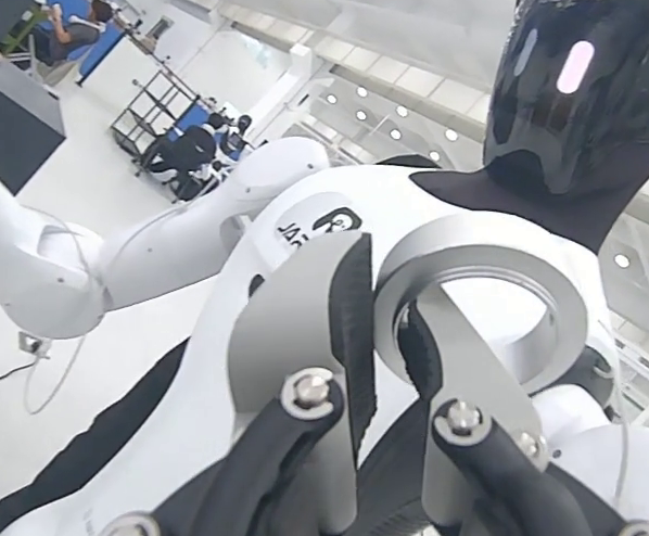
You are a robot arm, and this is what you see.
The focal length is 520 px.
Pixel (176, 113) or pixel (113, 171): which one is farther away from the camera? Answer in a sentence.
Comparing how far pixel (176, 113) and pixel (113, 171) are from the camera, the farther is pixel (176, 113).
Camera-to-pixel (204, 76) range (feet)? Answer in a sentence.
Pixel (204, 76) is at a depth of 21.6 ft.
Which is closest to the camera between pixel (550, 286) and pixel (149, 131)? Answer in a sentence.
Between pixel (550, 286) and pixel (149, 131), the one that comes first in depth is pixel (550, 286).
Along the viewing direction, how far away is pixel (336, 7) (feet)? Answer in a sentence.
Along the camera's viewing axis, pixel (336, 7) is 23.7 ft out.
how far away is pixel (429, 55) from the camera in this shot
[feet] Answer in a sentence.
Along the camera's viewing axis, pixel (429, 55) is 21.7 ft out.
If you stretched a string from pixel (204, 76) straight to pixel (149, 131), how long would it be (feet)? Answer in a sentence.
Between pixel (204, 76) and pixel (149, 131), the distance is 4.0 ft.
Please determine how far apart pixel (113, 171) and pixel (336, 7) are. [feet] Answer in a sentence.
Between pixel (113, 171) and pixel (336, 7), the distance is 13.1 ft.
